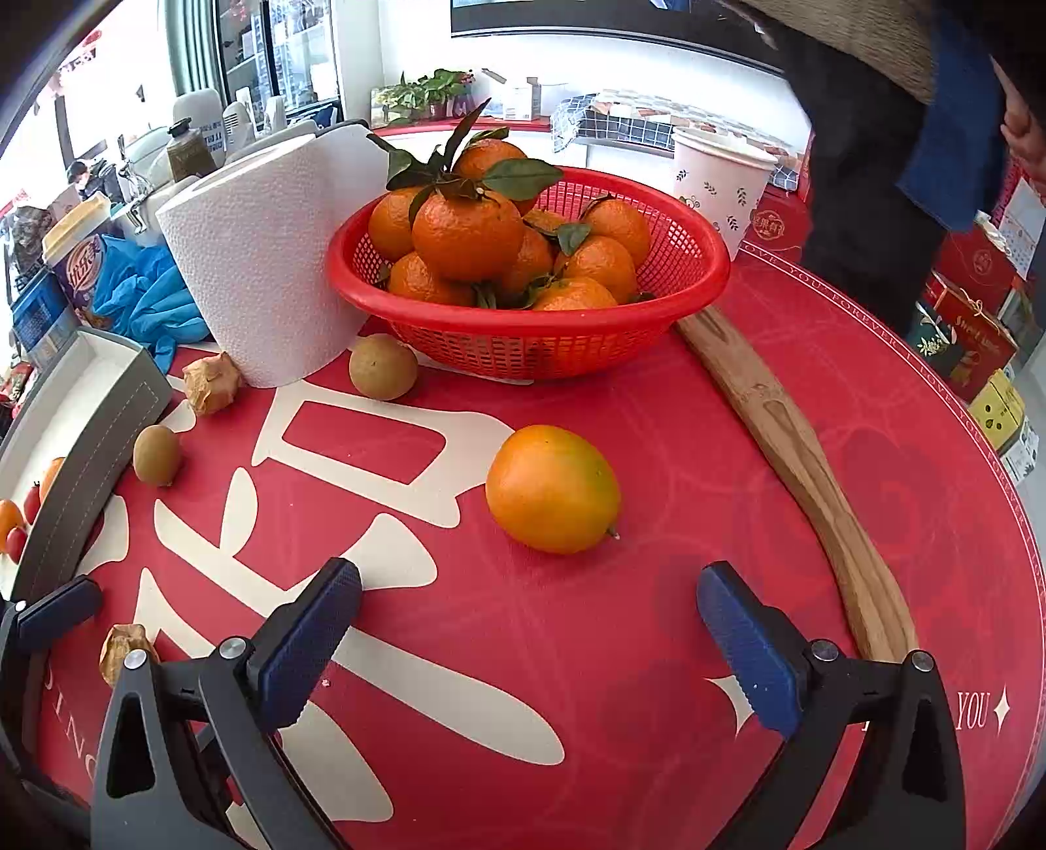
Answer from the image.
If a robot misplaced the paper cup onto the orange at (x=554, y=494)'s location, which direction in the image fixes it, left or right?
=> Right.
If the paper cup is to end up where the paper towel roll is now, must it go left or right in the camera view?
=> Left.
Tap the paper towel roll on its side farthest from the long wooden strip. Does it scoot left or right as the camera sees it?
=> Right.
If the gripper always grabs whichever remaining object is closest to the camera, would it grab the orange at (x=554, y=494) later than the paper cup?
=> No.
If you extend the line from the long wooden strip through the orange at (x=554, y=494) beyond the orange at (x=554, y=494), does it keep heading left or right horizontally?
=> Left.
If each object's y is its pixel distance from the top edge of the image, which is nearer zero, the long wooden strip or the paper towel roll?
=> The paper towel roll.
